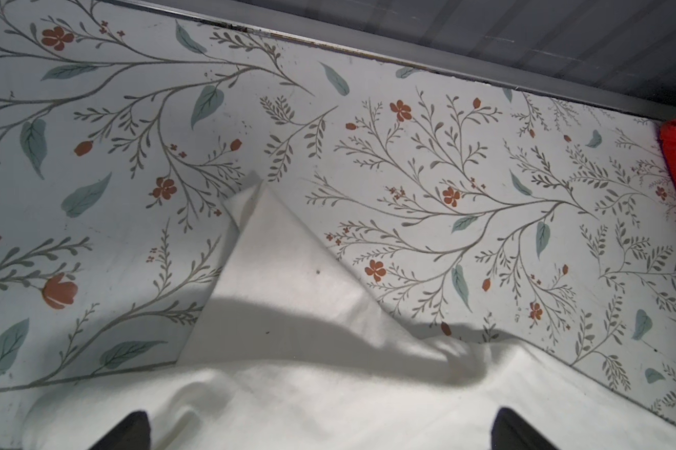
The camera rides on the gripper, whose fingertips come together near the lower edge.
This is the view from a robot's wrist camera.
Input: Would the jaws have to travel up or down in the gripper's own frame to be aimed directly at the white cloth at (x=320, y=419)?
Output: down
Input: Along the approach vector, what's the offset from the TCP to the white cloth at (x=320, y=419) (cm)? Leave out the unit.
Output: 5.6
